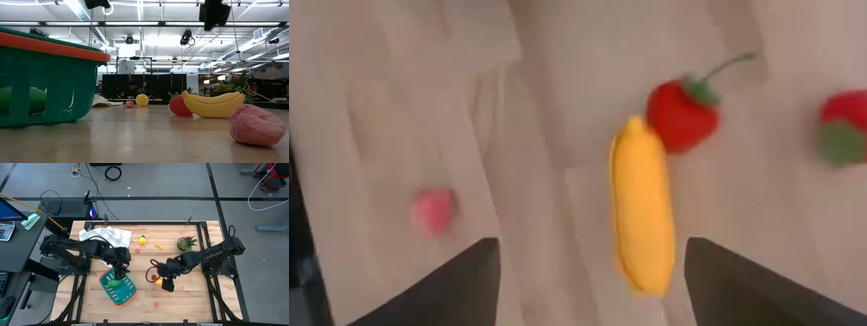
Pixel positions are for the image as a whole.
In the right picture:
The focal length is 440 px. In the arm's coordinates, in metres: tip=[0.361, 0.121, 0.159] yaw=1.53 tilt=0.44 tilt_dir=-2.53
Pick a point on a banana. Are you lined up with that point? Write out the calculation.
Banana: pixel (641, 207)
Spot straight below the gripper: (643, 207)
Gap right in the picture ≈ -0.001 m
Gap up in the picture ≈ -0.001 m
Picture right, in the arm's axes = (cos(yaw), sin(yaw)) = (cos(1.53), sin(1.53)) = (0.041, 0.999)
Picture up, in the arm's axes = (-sin(yaw), cos(yaw)) = (-0.999, 0.041)
Move = gap right × picture right + gap up × picture up = -0.001 × (0.041, 0.999) + (-0.001) × (-0.999, 0.041) = (0.001, -0.001) m
Target = tip + move = (0.361, 0.121) + (0.001, -0.001) = (0.362, 0.120) m
Length of the move = √(0.001² + (-0.001)²) = 0.001 m
Lined up (within 0.02 m)? 0.001 < 0.02, so yes
